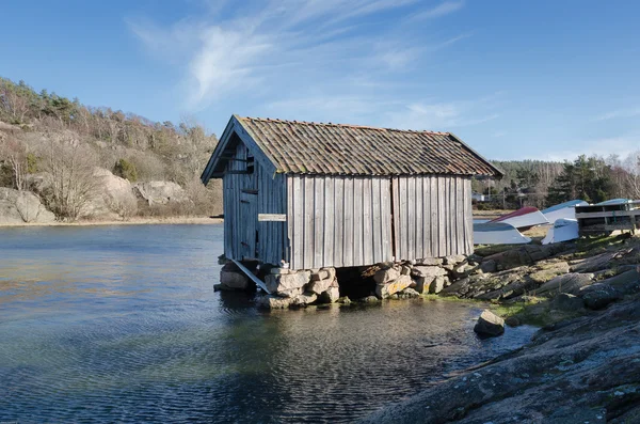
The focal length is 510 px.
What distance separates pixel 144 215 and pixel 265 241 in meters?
52.1

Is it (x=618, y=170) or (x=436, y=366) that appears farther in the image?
(x=618, y=170)

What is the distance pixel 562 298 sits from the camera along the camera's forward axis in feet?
37.6

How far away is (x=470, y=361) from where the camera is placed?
29.9ft

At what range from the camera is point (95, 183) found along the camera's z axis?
187 feet

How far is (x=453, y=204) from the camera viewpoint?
16641mm

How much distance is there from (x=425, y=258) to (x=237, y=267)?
6454mm

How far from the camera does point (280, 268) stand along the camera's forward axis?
13.7m

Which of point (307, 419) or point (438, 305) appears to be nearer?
point (307, 419)

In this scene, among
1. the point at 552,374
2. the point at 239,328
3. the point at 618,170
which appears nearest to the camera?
the point at 552,374

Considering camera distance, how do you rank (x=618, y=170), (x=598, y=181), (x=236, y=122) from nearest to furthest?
(x=236, y=122)
(x=598, y=181)
(x=618, y=170)

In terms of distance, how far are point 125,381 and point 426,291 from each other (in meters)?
9.91

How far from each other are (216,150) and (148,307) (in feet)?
17.0

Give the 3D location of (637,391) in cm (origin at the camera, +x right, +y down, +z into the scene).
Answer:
(284, 161, 460)

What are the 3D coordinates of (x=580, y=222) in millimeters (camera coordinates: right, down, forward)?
(9475, 388, 18656)

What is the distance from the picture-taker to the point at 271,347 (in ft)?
34.4

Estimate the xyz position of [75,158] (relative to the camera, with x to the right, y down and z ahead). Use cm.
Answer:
(-2686, -585, 5634)

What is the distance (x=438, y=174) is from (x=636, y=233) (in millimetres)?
7105

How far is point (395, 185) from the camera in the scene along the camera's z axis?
15.3 metres

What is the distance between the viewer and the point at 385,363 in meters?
9.26

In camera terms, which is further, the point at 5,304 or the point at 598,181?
the point at 598,181

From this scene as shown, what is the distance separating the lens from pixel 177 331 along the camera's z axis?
1205cm

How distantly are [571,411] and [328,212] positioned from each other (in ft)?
32.3
